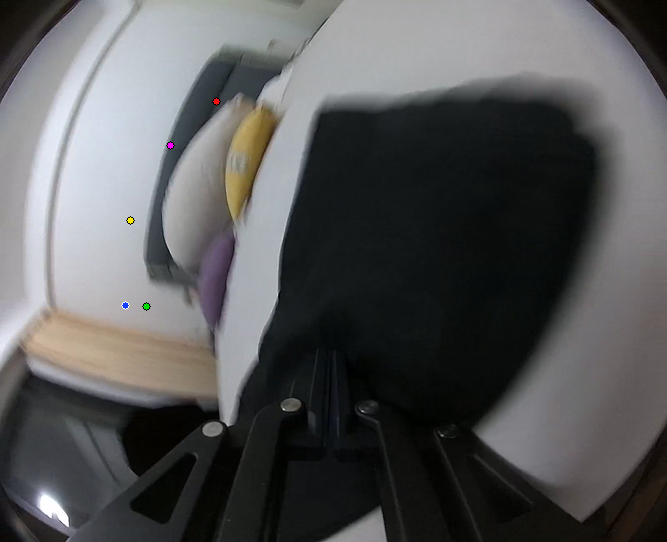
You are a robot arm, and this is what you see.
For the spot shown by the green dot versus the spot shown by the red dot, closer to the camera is the spot shown by the red dot.
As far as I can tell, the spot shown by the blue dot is 6.3 ft from the camera.
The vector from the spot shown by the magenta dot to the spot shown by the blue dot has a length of 5.1 ft.
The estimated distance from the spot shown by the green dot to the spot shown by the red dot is 6.4 ft.
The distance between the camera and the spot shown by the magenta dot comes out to 4.9 ft.
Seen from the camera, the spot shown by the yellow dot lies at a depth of 5.5 ft.
